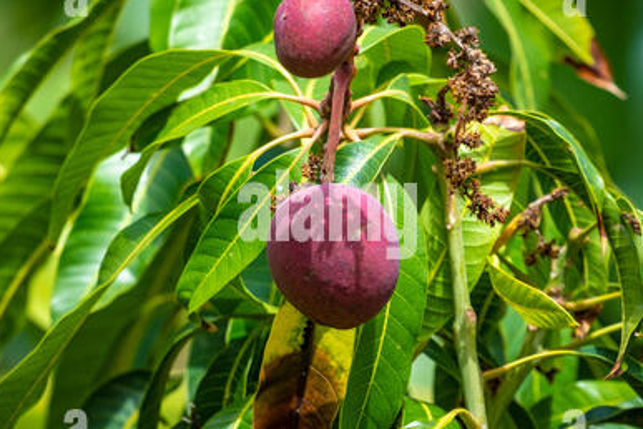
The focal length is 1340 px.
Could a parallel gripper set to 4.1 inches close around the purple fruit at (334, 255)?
yes
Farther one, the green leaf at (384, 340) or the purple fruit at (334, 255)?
the green leaf
